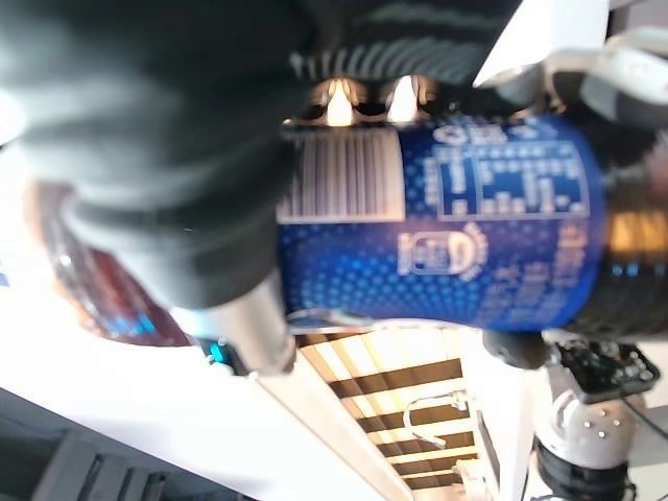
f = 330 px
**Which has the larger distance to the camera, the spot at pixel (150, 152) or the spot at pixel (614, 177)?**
The spot at pixel (614, 177)

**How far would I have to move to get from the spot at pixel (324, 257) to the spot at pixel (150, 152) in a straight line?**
Approx. 0.04 m

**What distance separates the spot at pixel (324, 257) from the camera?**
Approx. 0.08 m

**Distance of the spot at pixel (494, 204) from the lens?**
Approx. 0.08 m

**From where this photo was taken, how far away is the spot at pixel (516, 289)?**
Approx. 0.08 m

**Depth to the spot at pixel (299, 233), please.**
Approx. 0.08 m

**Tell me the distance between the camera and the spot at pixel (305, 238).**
Approx. 0.08 m

